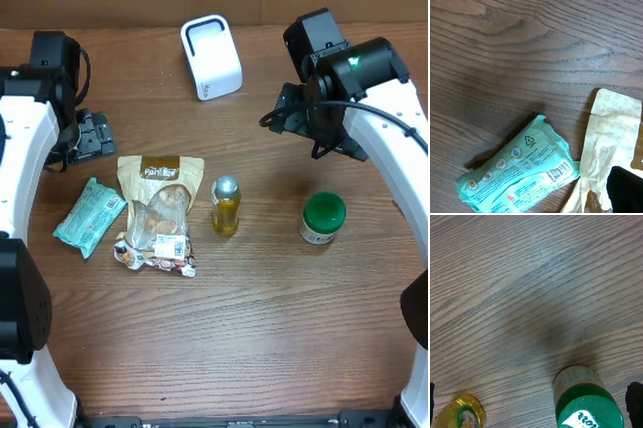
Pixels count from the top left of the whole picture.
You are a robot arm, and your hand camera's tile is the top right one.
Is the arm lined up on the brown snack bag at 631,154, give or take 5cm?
no
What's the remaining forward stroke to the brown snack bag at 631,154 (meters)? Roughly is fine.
approx. 0.06m
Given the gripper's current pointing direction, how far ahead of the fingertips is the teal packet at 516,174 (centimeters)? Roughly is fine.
approx. 8cm
